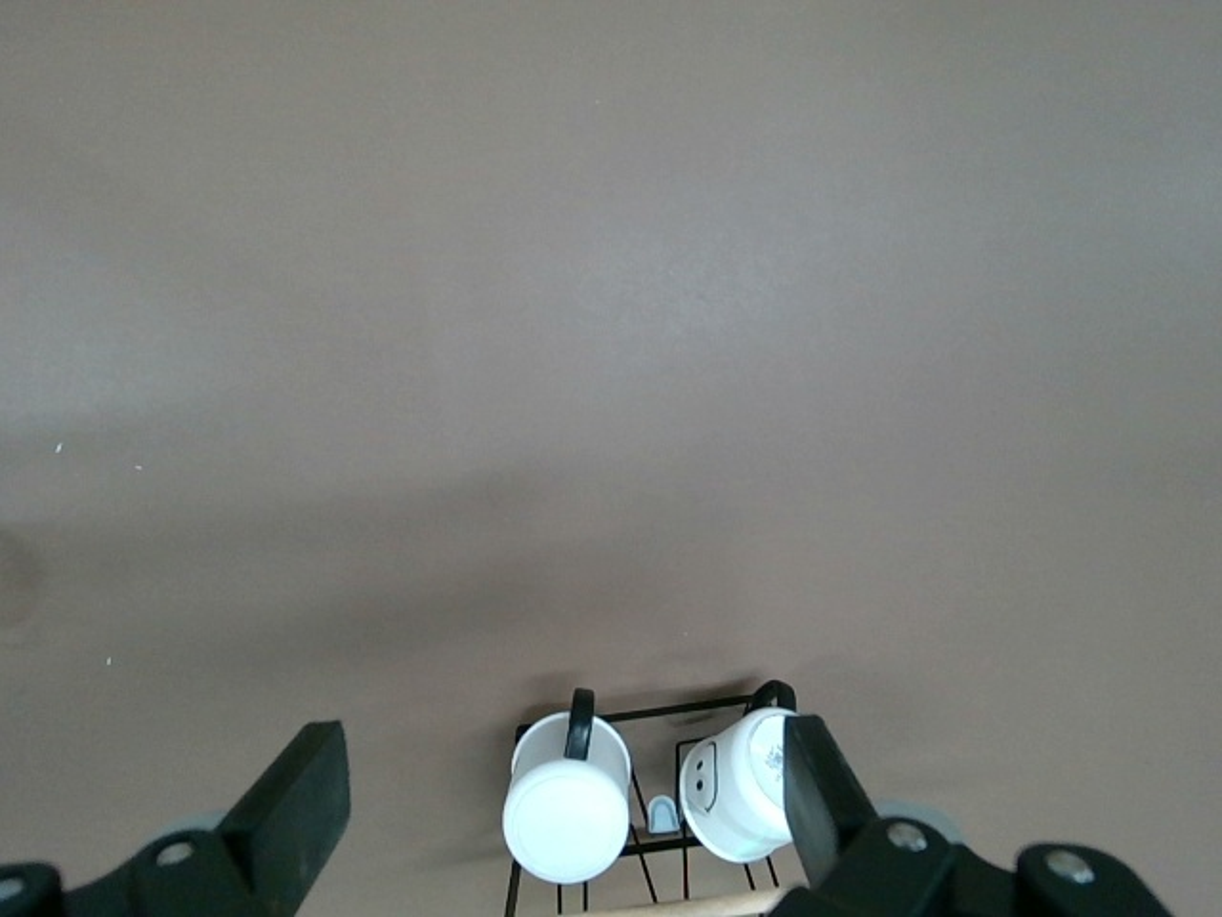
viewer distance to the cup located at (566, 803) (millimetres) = 500
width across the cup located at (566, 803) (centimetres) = 8.0
